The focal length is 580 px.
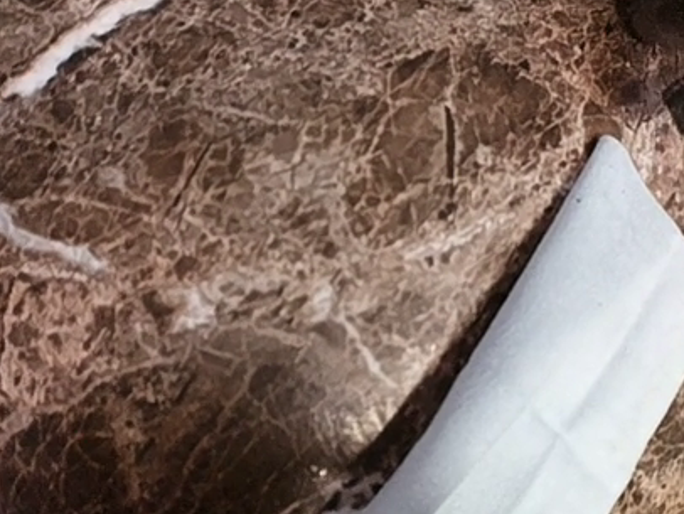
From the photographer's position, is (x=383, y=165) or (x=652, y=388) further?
(x=652, y=388)

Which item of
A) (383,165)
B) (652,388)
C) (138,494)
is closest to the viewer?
(138,494)

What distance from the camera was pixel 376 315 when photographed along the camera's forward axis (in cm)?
12.1

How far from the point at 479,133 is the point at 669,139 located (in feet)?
0.234

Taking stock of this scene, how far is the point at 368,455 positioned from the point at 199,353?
0.136 feet

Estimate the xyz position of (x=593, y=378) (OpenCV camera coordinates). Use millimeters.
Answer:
(63, 30, 133)

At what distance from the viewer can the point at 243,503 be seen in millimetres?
109

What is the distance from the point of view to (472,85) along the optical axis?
13.2 cm

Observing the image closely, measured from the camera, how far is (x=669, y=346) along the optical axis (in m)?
0.147

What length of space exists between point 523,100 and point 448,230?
4.1 centimetres

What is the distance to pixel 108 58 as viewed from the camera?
10.6 cm

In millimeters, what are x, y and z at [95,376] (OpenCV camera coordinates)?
(-47, 23, 102)

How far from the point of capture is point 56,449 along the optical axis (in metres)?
0.098

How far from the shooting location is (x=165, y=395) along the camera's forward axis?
0.106 meters

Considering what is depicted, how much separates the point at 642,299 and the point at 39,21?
16.2 cm

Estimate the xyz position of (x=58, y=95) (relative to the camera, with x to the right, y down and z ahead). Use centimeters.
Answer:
(-5.7, -3.2, 10.3)

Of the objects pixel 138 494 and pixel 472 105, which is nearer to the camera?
pixel 138 494

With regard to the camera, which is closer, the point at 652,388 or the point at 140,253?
the point at 140,253

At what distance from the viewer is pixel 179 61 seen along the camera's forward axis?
111mm

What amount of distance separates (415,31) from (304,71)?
30 millimetres

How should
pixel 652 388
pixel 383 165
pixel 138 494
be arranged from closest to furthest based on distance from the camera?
1. pixel 138 494
2. pixel 383 165
3. pixel 652 388

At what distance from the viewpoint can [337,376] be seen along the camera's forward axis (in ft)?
0.384

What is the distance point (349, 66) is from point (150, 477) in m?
0.095
